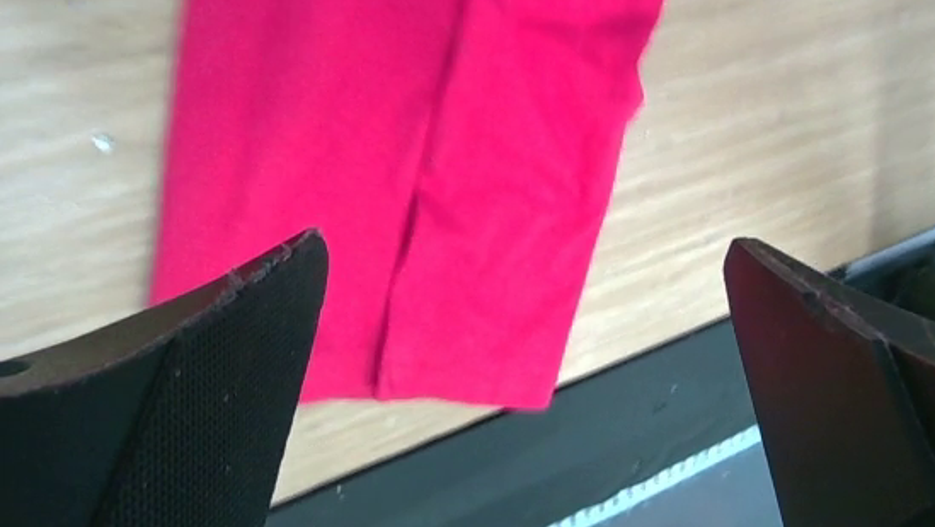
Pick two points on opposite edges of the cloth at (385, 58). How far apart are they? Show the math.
True size ≈ 21.0 cm
Opposite edges: (180, 30), (639, 93)
Size in the image = sqrt((639 - 180)^2 + (93 - 30)^2) = 463 px
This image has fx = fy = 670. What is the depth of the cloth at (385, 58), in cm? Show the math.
Depth = focal length * true size / size in the image = 670 * 21.0 / 463 = 30.4 cm
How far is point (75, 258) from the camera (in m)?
0.27
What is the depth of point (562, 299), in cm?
37.5
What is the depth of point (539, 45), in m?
0.32
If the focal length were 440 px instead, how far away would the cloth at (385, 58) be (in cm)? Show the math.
Depth = focal length * true size / size in the image = 440 * 21.0 / 463 = 20.0 cm
